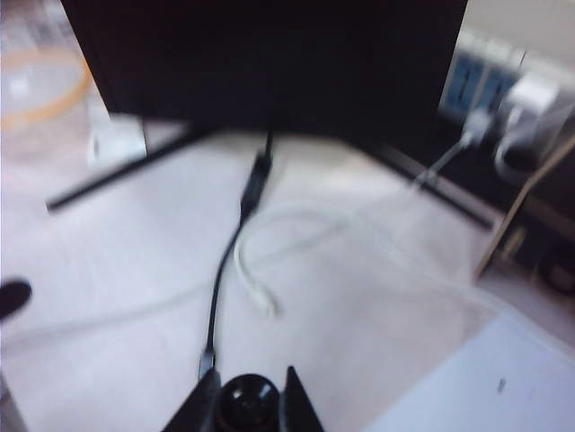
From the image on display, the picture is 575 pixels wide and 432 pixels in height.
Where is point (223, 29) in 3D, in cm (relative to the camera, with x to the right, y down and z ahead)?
(-6.3, -16.8, 37.3)

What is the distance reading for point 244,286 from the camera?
0.381 metres

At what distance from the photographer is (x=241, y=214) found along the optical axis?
43.3 centimetres

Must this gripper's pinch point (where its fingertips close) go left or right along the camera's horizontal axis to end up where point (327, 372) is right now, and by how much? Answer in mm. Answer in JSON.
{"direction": "right", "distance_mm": 37}

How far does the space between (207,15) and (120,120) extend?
234 mm

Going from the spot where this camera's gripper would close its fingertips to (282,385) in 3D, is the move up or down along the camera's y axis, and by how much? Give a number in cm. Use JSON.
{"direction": "down", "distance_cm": 9.7}

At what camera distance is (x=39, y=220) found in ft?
1.437

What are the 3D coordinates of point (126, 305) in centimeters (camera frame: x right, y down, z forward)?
(-15.0, 8.2, 37.0)

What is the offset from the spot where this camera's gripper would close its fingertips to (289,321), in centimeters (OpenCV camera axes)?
(0.6, 5.6, 26.2)

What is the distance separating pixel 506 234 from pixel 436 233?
96mm

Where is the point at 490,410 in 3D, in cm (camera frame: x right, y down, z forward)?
(14.9, 14.8, 30.9)

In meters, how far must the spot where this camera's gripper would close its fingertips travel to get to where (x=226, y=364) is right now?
0.256

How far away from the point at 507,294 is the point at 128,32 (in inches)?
16.92

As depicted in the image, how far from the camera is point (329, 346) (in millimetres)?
343

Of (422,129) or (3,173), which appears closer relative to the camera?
(422,129)

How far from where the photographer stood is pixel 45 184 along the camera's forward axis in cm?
47.3

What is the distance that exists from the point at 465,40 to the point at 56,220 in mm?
509

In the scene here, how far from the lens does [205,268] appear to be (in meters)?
0.395

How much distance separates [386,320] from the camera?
0.358 meters

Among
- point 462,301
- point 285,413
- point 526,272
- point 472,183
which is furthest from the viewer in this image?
point 472,183

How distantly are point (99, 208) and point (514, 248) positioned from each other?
409 mm

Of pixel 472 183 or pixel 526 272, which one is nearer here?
pixel 526 272

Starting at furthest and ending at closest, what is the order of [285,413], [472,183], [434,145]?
[434,145]
[472,183]
[285,413]

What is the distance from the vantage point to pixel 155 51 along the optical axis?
404 millimetres

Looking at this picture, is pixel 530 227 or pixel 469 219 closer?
pixel 530 227

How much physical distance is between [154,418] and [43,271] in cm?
18.9

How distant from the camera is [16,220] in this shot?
438mm
